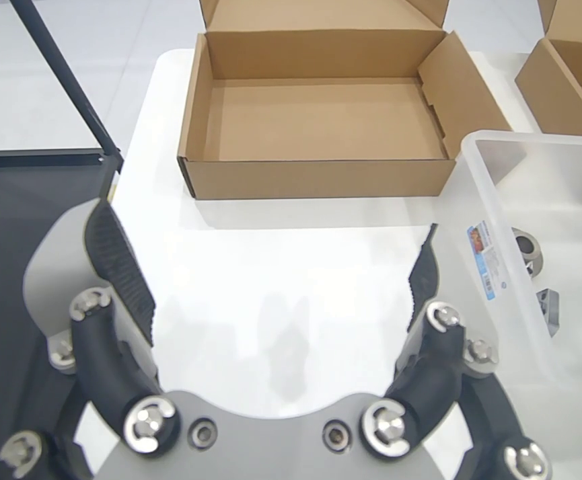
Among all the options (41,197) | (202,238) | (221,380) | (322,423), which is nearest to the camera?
(322,423)

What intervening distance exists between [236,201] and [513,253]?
0.766 feet

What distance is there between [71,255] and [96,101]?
1.219 meters

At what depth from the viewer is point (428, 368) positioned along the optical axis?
0.079 m

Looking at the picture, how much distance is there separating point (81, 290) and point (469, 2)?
2078mm

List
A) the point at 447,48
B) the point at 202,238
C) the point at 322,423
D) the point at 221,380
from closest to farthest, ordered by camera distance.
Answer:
the point at 322,423, the point at 221,380, the point at 202,238, the point at 447,48

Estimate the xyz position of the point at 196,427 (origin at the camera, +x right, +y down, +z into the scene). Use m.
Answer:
(-0.019, 0.037, 0.064)

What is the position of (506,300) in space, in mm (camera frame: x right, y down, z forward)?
(148, 42, 238)

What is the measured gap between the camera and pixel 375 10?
1.425ft

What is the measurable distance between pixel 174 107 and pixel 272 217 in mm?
199

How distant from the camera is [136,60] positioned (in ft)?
3.656

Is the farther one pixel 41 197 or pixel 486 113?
pixel 41 197

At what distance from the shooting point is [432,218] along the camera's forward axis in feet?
1.120

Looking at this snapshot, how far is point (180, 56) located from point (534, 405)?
21.58 inches

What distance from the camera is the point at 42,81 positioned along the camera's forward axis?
3.396ft

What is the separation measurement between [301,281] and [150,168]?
20.5 cm

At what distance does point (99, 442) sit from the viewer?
0.229 metres

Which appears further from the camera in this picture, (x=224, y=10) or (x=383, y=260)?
(x=224, y=10)

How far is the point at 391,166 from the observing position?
0.296 m

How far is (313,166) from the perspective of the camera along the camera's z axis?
287 mm

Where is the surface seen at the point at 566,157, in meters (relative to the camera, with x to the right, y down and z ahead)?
(0.243, -0.072, 0.293)

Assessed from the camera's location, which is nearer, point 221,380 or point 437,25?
point 221,380

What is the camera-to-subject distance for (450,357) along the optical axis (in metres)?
0.082
